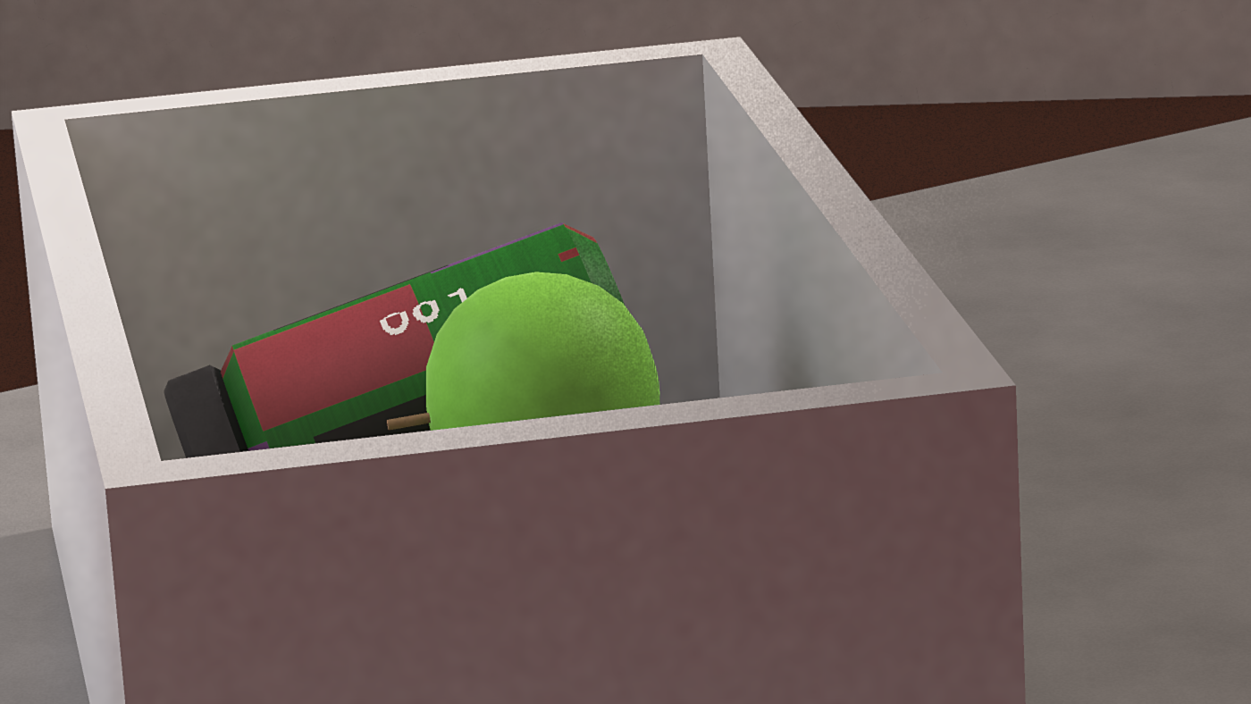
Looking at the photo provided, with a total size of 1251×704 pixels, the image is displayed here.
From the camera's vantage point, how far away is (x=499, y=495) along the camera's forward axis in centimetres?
109.2

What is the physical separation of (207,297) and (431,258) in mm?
62

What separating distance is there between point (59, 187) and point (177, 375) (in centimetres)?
10.2

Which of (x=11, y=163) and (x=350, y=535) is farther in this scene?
(x=11, y=163)

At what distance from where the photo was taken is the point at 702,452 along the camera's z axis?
3.601ft

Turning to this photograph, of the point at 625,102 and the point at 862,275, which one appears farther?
the point at 625,102

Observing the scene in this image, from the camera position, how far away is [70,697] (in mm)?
1279

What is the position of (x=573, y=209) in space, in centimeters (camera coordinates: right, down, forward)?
(-1.4, -3.9, 137.9)

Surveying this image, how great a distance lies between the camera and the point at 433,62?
4597mm

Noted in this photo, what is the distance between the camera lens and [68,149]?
1.318 m

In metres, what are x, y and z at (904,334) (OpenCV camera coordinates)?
(0.064, -0.004, 1.151)

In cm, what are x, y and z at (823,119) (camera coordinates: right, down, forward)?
(17.8, -20.9, 454.1)

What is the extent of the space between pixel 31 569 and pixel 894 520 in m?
0.337

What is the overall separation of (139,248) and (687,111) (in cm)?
15.3

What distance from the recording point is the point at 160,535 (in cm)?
108.1

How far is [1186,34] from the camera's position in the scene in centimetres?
452.8

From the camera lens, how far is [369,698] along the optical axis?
1101 mm

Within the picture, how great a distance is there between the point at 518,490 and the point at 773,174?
219mm

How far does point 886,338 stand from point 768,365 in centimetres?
15.5

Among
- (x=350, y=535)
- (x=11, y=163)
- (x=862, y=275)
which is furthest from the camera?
(x=11, y=163)

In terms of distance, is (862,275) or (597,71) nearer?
(862,275)

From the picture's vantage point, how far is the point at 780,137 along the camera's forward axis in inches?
50.93

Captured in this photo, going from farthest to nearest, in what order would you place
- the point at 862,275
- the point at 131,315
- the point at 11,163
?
the point at 11,163, the point at 131,315, the point at 862,275
